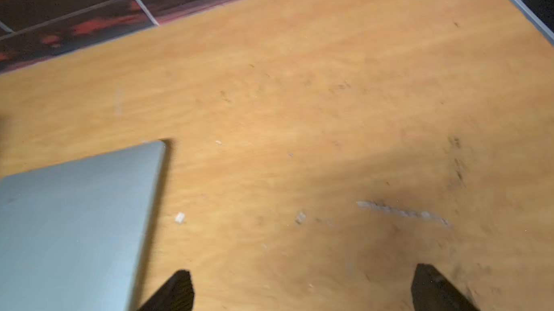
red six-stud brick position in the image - Can't see any red six-stud brick
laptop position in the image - 45,244
